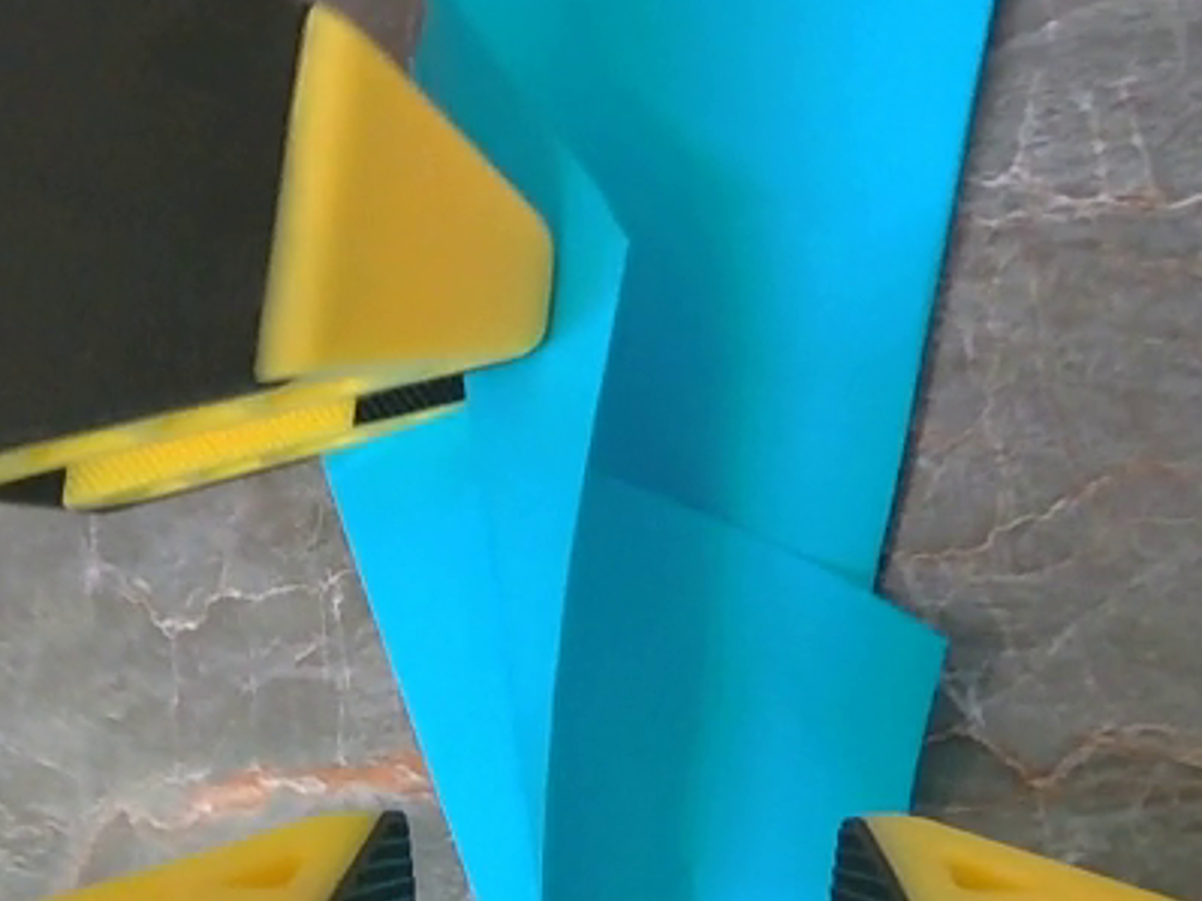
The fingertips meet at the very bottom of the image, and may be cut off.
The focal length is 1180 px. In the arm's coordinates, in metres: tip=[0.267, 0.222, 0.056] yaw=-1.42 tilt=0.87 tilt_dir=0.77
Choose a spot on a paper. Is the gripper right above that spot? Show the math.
Paper: pixel (706, 31)
Spot straight below the gripper: (850, 815)
Error right in the image: about -0.015 m
Error up in the image: about 0.096 m
Image right, in the arm's axes = (cos(yaw), sin(yaw)) = (cos(-1.42), sin(-1.42)) = (0.150, -0.989)
Image up, in the arm's axes = (-sin(yaw), cos(yaw)) = (0.989, 0.150)
Move = error right * image right + error up * image up = -0.015 * (0.150, -0.989) + 0.096 * (0.989, 0.150) = (0.093, 0.029) m
Goal = tip + move = (0.267, 0.222) + (0.093, 0.029) = (0.360, 0.251) m
Length of the move = sqrt(0.093^2 + 0.029^2) = 0.097 m
Lined up (within 0.02 m)? 0.097 >= 0.02, so no
